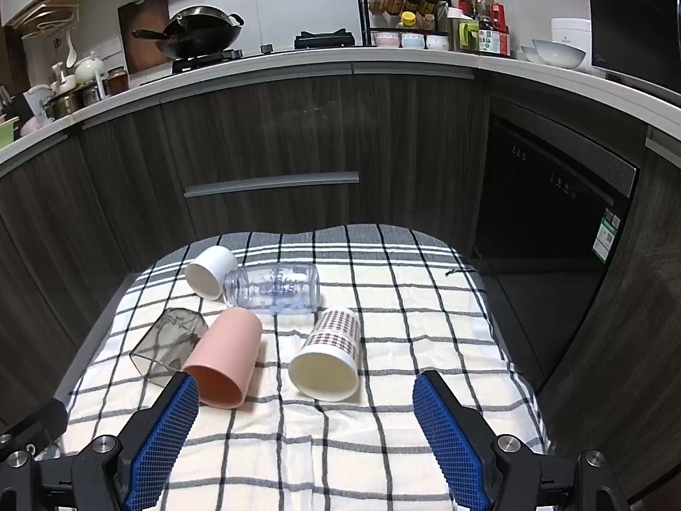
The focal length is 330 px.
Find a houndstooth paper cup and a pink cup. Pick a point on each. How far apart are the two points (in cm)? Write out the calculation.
Houndstooth paper cup: at (322, 371), depth ≈ 32.4 cm
Pink cup: at (220, 364), depth ≈ 31.6 cm
Difference in the image plane ≈ 10.1 cm
Depth difference = 32.4 − 31.6 = 0.8 cm
Distance = √(difference in the image plane² + depth difference²) = √(10.1² + 0.8²) = 10.1 cm
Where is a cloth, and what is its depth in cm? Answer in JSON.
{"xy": [295, 505], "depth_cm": 25.5}
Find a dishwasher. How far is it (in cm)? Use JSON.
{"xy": [557, 192], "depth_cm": 51.1}
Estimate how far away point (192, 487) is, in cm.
27.2
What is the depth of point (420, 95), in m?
0.796
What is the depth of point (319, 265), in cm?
53.8
